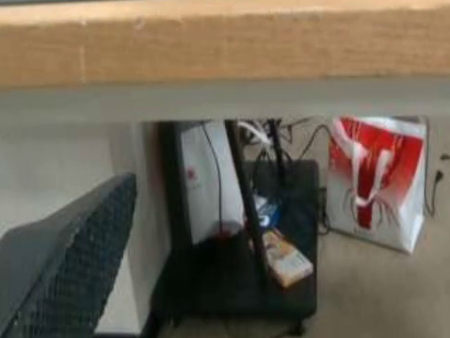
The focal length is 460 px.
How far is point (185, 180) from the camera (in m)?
1.167
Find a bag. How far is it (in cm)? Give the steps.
Pixel: (377, 153)
Opposite edges: (328, 180), (423, 186)
Size in pixels = sqrt((423 - 328)^2 + (186 - 180)^2) = 95 px
Actual size: about 28.6 cm
Distance from the camera = focal length * actual size / size in pixels = 460 * 28.6 / 95 = 138.5 cm
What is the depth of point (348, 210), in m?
1.411
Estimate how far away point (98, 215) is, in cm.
9.3
